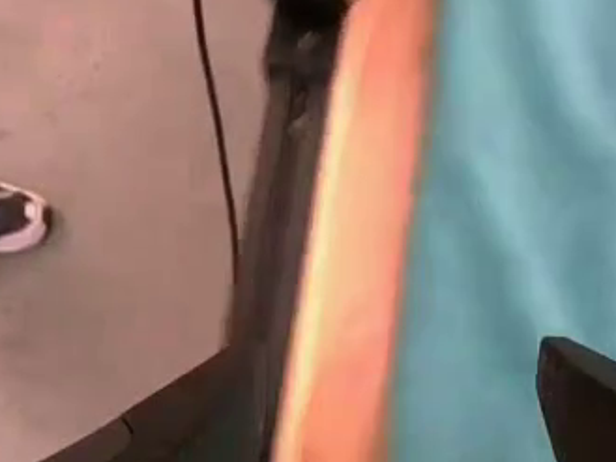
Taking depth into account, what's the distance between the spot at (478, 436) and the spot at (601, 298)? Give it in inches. 2.3 in.
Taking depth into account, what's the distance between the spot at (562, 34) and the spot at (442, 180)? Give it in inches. 2.8 in.
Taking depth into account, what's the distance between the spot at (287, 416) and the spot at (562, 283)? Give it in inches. 3.6 in.
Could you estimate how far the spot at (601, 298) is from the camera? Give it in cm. 17.8 cm.
